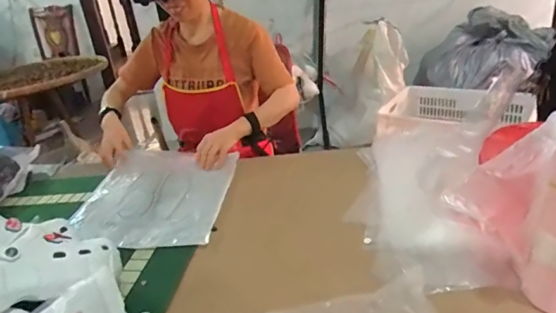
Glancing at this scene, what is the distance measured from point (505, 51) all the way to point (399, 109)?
54.9cm

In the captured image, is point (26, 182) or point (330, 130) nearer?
point (26, 182)

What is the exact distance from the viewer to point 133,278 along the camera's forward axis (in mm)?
752

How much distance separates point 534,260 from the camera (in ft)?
1.843

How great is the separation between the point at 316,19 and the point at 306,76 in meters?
0.290

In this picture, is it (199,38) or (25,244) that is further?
(199,38)

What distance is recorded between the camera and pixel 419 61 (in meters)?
2.445

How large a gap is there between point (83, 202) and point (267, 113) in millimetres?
500

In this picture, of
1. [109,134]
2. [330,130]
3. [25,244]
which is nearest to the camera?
[25,244]

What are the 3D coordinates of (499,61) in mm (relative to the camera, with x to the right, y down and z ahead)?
(1037, -445, 2015)

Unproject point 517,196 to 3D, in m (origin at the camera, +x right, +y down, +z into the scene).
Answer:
(0.306, 0.051, 0.550)

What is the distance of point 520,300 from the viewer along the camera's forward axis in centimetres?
57.7

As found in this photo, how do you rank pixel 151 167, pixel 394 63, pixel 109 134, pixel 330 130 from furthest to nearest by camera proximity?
pixel 330 130 → pixel 394 63 → pixel 109 134 → pixel 151 167

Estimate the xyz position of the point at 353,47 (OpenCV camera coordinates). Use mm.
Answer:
(422, -609, 2403)

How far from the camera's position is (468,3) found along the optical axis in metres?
2.290

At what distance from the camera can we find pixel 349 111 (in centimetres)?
244.8

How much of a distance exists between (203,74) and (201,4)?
18.4 cm

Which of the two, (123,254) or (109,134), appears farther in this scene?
(109,134)

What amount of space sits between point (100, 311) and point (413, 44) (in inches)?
90.24

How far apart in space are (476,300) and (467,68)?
1712mm

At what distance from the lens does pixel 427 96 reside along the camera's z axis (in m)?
2.091

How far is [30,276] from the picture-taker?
0.601 meters

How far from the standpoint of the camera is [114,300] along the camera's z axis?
52.2cm
